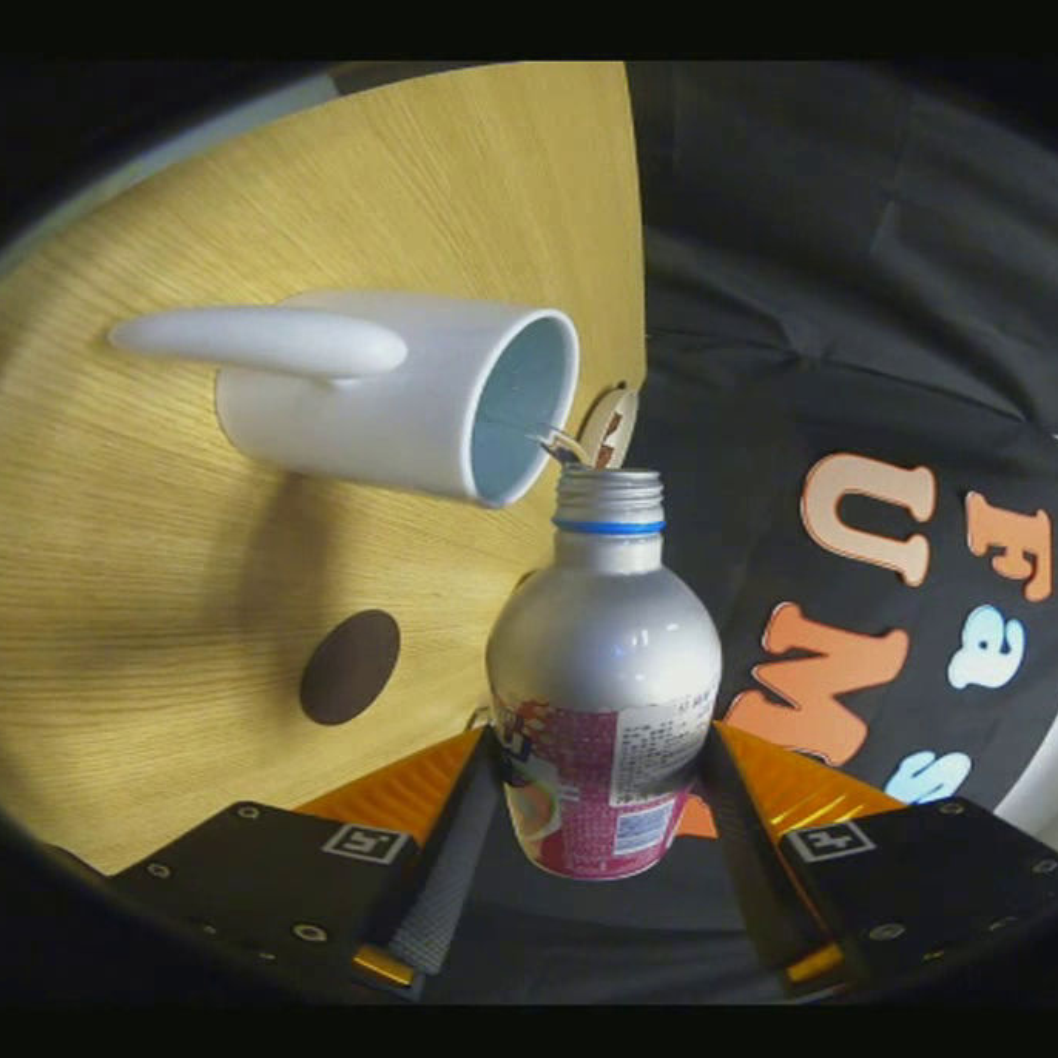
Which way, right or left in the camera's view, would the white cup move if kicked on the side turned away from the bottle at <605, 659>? right
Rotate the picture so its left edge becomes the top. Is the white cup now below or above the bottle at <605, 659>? above
